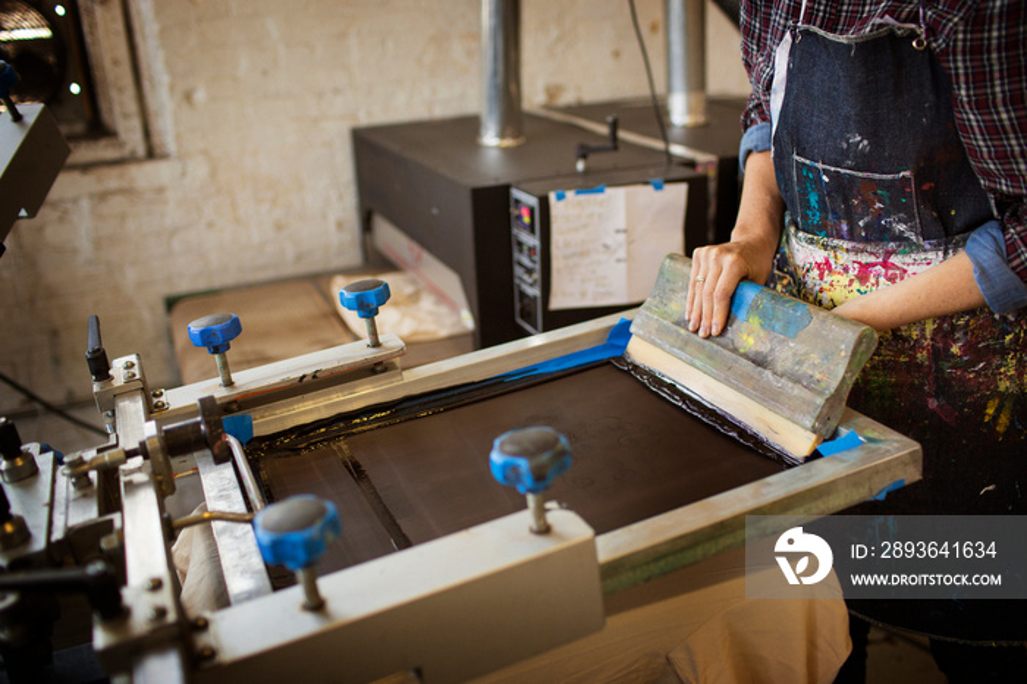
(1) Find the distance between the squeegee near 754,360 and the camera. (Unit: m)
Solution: 1.512 m
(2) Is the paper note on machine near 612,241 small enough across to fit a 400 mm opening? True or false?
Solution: True
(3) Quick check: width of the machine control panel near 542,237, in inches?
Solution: 15.9 in
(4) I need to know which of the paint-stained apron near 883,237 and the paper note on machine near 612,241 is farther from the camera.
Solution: The paper note on machine
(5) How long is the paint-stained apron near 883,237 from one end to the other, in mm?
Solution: 848 mm
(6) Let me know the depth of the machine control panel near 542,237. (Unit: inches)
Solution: 84.8 in
